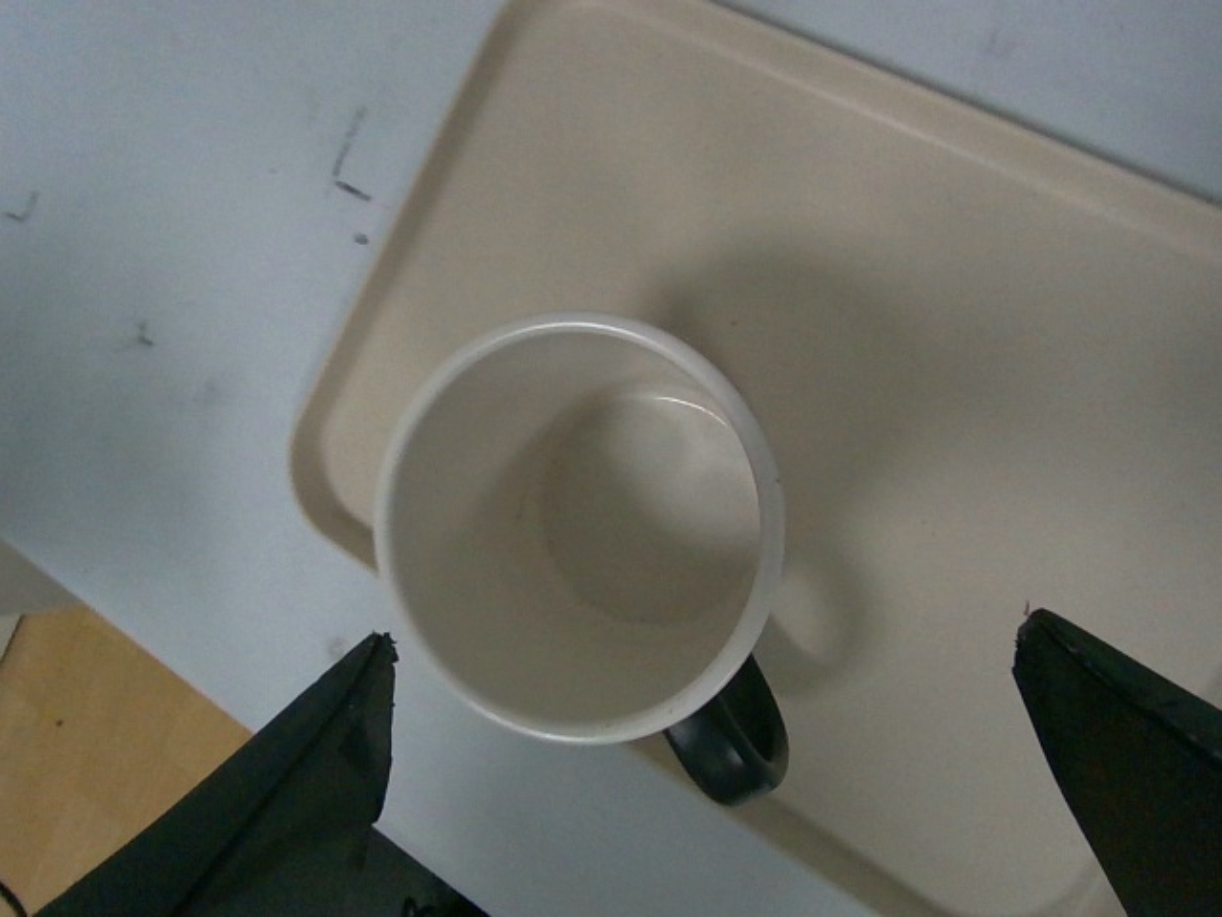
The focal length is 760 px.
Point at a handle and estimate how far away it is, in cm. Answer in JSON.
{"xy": [730, 734], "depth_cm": 18.4}
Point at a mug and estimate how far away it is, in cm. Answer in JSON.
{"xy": [575, 554], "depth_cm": 25.5}
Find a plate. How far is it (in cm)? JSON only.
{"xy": [917, 325], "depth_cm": 23.0}
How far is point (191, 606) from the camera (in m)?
0.304
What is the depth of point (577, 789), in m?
0.256
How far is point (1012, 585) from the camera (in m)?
0.220
